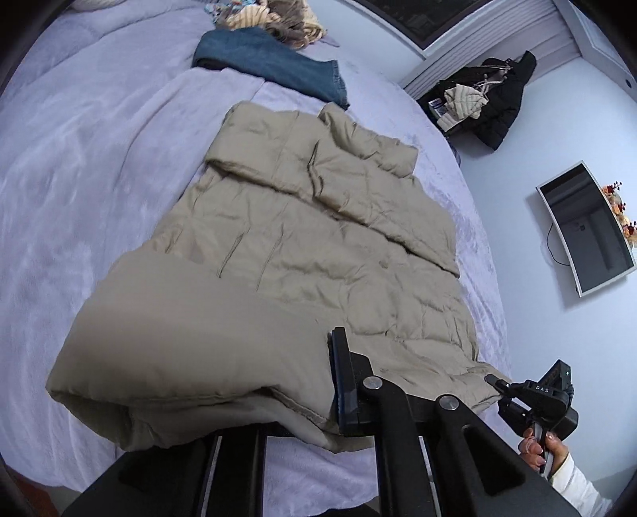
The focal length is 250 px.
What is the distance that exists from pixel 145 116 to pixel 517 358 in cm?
177.6

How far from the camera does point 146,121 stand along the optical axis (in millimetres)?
225

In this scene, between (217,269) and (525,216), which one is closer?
(217,269)

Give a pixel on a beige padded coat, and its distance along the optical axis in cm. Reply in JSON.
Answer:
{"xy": [302, 247], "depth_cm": 27.6}

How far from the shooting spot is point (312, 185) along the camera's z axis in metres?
0.333

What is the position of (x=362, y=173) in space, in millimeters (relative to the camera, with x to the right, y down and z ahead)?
(71, -165, 390)

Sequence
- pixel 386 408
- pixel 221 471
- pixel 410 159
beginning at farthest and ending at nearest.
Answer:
pixel 410 159 > pixel 386 408 > pixel 221 471

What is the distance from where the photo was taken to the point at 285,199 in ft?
0.971

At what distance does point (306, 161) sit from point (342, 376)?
1.133ft

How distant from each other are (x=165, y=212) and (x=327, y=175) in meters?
0.231

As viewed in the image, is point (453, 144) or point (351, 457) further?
point (453, 144)

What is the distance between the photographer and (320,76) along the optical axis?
532 mm

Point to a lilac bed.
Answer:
(87, 167)

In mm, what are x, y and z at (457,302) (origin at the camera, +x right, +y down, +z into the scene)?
(283, 63, 452)

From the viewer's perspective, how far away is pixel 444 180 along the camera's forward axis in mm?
790

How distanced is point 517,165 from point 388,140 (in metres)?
1.561

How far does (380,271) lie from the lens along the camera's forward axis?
0.315m

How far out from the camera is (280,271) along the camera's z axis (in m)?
0.250

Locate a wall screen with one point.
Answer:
(585, 226)

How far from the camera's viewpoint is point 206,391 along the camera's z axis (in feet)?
0.181
